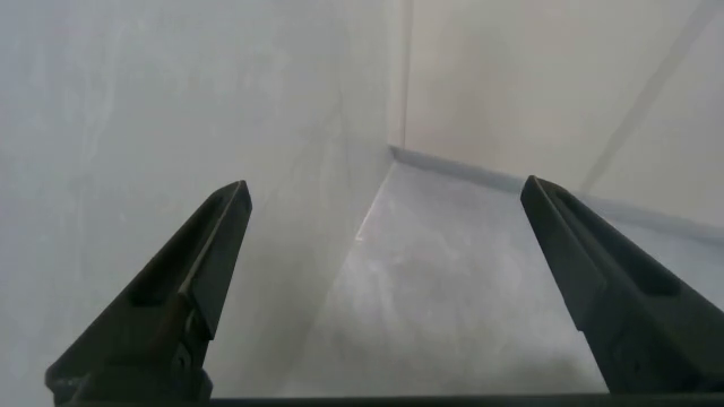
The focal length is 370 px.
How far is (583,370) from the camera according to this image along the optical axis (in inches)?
26.21

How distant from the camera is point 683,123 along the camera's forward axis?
1.657ft

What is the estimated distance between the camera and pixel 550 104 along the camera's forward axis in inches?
22.15

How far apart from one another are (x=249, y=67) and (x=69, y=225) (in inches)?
7.41

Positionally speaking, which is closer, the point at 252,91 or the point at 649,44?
the point at 252,91

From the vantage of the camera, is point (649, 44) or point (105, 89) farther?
point (649, 44)

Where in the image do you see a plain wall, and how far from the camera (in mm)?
(169, 102), 277 mm

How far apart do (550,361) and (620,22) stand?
1.836ft

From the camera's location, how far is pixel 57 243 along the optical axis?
0.24 meters

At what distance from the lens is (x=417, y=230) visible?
83.7 cm

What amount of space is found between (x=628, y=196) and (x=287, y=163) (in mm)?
570

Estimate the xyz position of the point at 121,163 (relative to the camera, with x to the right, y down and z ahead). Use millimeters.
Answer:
(-171, -30, 262)

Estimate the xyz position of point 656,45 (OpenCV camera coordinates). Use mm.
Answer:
(360, -196, 452)

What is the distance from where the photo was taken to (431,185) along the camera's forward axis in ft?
2.88

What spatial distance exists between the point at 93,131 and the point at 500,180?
2.211ft

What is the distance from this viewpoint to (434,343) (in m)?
0.71

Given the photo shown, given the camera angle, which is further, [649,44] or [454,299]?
[454,299]

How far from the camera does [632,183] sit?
0.60 metres

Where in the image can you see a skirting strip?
(475, 169)
